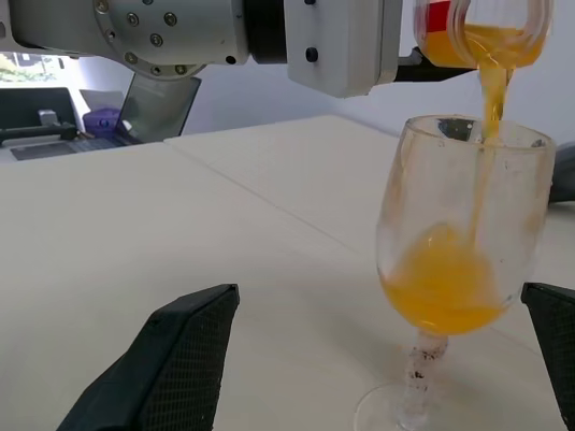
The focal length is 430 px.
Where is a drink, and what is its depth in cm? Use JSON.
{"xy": [441, 285], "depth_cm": 17.2}
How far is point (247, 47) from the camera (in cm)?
20.5
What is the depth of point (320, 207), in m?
0.518
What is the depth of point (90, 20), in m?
0.194
